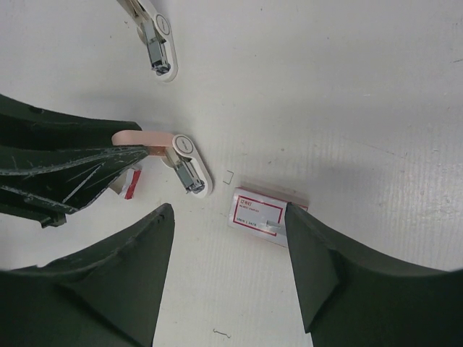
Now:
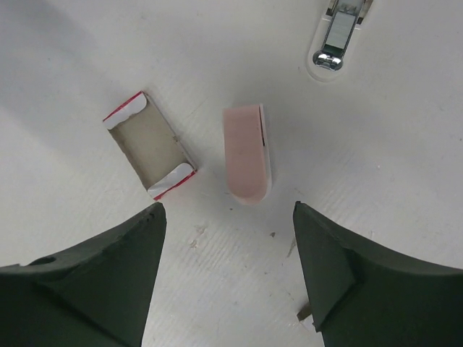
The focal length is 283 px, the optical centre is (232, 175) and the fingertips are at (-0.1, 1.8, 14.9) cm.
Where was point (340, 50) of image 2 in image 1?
[160, 61]
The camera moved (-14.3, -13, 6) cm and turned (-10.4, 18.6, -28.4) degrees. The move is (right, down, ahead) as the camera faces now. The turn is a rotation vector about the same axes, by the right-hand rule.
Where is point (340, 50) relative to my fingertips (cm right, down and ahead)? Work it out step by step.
Match in image 1: (160, 61)
Lens distortion: small
Corrected for the turn = (160, 61) rotated by (10.4, -18.6, 28.4) degrees = (136, -73)
Parallax in x = 136 − 340 = -204 px
Pixels from centre = 136 − 232 = -96 px
Depth = (focal length × move right − pixels from centre × move ahead) ÷ parallax = (283 × (-14.3) − (-96) × 6) ÷ (-204) = (-4046.9 − (-576)) ÷ (-204) = -3470.9 ÷ (-204) = 17.0 cm
Right of the camera = (x − centre x) × depth ÷ focal length = (340 − 232) × 17.0 ÷ 283 = 6.5 cm
Down from the camera = (y − centre y) × depth ÷ focal length = (50 − 175) × 17.0 ÷ 283 = -7.5 cm
From the fingertips = (right, down, depth) − fingertips = (6.5, -7.5, 17.0) − (-0.1, 1.8, 14.9) = (6.6, -9.3, 2.1) cm
If I closed now, would that point be between the fingertips? no
